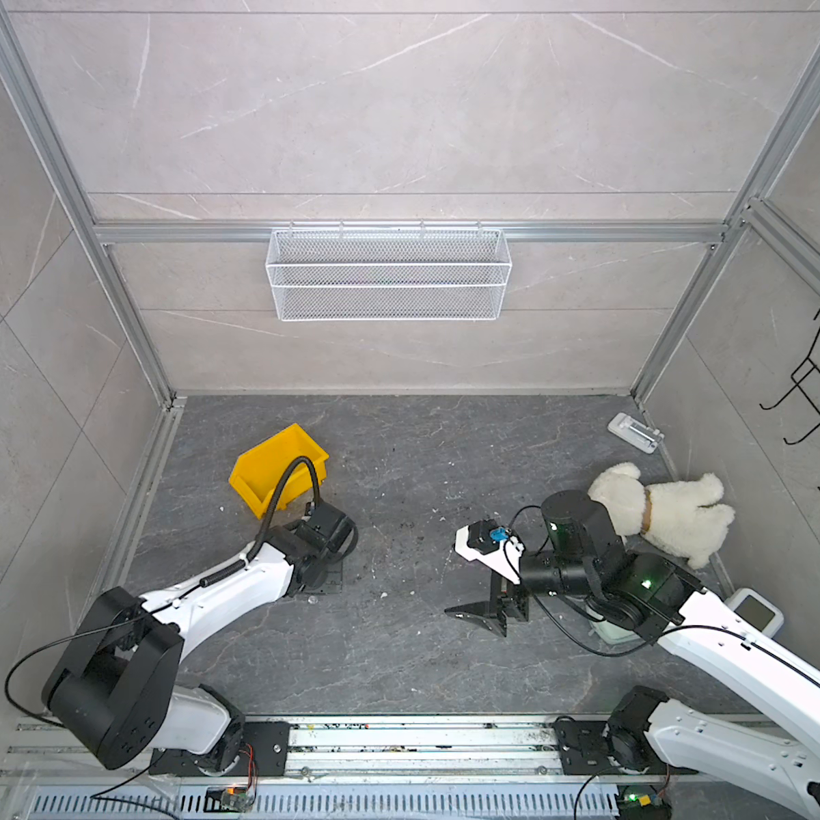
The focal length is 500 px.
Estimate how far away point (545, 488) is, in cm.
106.2
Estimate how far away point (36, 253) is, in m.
0.817
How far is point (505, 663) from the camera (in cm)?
83.4
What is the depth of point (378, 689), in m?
0.808
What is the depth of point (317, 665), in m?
0.832
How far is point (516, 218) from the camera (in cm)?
93.4
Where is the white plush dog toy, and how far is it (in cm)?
(680, 518), 91.3 cm
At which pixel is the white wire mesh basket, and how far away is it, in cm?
(342, 279), 102.9 cm
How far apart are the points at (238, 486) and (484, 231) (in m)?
0.687
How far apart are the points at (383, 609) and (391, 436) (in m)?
0.408
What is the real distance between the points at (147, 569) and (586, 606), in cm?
80.4
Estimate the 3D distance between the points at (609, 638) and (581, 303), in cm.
67.7
